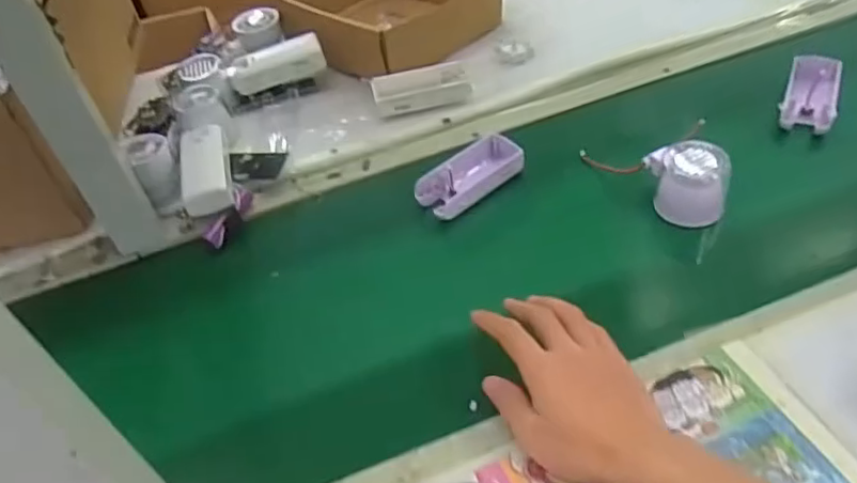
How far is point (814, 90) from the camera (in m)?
0.657
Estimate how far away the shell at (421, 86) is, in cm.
74.3
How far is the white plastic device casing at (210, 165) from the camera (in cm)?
67.7
